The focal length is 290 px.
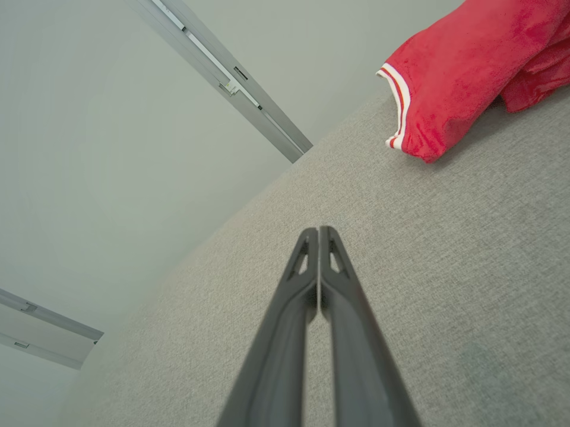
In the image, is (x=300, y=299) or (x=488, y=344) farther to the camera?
(x=488, y=344)

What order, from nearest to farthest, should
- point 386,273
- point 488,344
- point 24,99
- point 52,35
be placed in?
point 488,344, point 386,273, point 52,35, point 24,99

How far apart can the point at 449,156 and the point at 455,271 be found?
0.328 feet

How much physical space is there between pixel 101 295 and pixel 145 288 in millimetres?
151

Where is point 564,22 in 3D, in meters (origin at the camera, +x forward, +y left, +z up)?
(0.154, -0.167, 0.115)

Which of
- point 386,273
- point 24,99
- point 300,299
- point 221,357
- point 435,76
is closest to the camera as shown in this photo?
point 300,299

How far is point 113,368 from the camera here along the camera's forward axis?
0.457m

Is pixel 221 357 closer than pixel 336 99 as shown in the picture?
Yes

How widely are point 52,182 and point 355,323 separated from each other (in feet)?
3.082

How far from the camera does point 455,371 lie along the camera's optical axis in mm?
140

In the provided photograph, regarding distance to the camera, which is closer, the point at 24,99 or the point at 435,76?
the point at 435,76

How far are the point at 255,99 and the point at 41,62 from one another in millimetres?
445

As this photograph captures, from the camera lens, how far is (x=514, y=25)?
170mm

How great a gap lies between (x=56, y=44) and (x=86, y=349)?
0.989 m

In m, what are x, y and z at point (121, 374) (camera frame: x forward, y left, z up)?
(0.417, 0.226, -0.223)

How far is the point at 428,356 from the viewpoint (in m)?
0.152

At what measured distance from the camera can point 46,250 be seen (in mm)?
895

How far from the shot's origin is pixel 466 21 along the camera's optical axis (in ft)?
0.698

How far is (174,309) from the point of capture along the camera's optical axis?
412 mm

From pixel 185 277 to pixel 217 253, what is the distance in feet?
0.261

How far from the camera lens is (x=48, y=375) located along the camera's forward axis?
947 mm

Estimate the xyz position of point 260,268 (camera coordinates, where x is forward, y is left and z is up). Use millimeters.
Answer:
(310, 24, -58)

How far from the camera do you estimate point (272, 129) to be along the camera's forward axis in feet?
2.391
